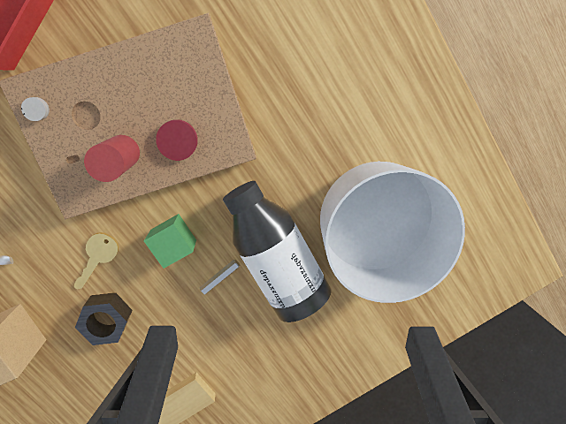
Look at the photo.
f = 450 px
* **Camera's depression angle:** 72°
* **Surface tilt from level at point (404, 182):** 0°
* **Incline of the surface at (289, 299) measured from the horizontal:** 12°
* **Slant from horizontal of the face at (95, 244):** 0°
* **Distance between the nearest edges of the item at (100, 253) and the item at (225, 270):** 7.7 cm
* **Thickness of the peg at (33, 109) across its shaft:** 1.7 cm
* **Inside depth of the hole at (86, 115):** 0.5 cm
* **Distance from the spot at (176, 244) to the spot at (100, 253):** 7.5 cm
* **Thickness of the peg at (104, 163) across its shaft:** 2.6 cm
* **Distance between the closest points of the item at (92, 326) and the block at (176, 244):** 6.0 cm
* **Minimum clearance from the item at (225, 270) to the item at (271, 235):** 1.5 cm
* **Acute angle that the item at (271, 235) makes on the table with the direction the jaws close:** 61°
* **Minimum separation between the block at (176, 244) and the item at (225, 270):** 3.4 cm
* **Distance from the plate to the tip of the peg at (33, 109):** 0.6 cm
